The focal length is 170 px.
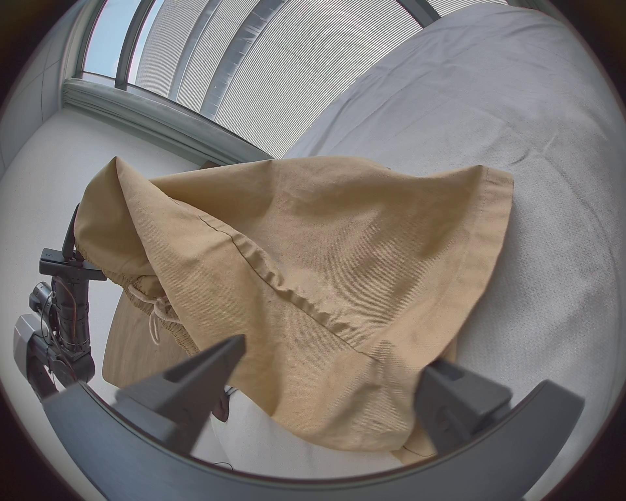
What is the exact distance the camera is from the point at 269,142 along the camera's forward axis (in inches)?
42.72

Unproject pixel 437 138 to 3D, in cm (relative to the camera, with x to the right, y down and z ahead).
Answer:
(14.9, -13.4, 15.0)

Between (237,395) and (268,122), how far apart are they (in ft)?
4.55

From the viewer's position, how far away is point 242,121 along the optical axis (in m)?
0.96

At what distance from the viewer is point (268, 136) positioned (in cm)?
104.9

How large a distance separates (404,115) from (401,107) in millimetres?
40

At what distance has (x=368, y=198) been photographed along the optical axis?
0.11 metres

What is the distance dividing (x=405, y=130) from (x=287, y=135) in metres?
1.10

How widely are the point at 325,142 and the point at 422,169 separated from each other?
384mm

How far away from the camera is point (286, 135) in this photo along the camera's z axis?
1042 mm

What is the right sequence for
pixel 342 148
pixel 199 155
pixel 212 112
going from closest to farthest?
pixel 342 148 → pixel 212 112 → pixel 199 155

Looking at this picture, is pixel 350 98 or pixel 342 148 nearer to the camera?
pixel 342 148

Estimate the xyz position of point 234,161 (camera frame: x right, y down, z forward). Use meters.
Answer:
(-0.557, -0.632, 1.055)

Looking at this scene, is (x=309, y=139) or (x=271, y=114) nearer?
(x=309, y=139)

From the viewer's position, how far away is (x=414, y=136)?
18.0 cm

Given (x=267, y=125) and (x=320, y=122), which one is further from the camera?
(x=267, y=125)

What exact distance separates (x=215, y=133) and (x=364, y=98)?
102.9cm

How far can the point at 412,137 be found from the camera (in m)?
0.18

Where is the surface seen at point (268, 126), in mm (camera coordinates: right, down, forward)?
(-305, -860, 993)

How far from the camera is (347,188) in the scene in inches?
4.66

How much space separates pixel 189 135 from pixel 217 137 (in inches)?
8.44

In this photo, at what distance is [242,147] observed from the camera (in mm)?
1018

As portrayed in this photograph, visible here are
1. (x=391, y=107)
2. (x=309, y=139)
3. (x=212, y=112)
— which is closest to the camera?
(x=391, y=107)
